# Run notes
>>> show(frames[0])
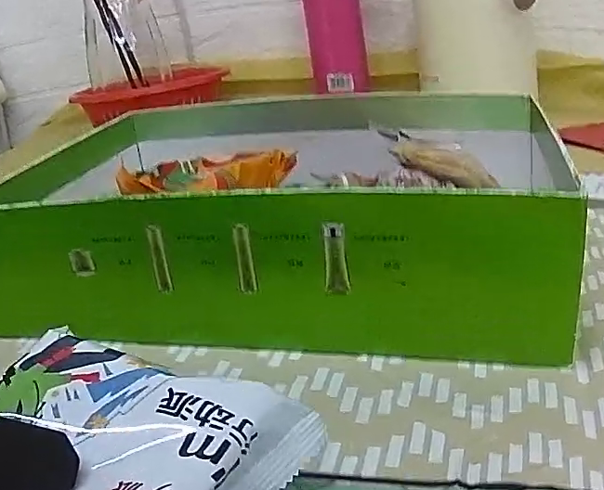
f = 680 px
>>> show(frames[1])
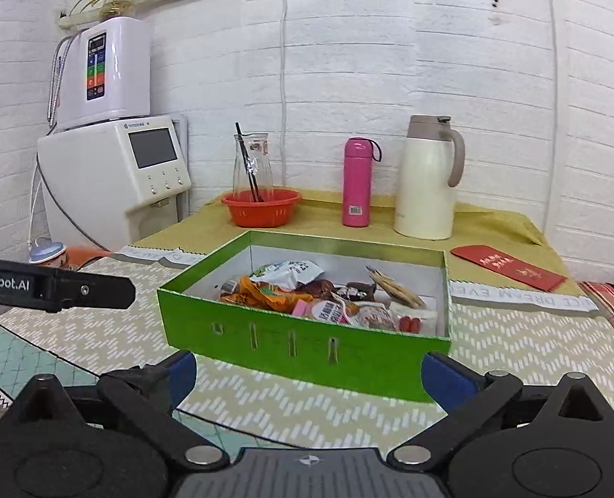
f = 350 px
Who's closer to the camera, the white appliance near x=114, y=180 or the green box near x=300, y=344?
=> The green box.
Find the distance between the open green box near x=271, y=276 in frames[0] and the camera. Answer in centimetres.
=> 27.3 cm.
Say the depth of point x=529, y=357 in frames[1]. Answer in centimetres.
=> 31.9 cm.
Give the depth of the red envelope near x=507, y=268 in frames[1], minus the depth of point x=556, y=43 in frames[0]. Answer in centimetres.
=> -21.5 cm.
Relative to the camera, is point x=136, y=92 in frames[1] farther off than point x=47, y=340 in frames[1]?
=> Yes.
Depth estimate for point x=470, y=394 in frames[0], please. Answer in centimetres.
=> 24.6 cm.
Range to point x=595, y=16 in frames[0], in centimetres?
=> 75.1 cm.
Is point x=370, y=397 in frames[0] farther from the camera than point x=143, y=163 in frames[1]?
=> No.
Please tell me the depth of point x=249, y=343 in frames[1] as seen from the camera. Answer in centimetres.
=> 31.3 cm.
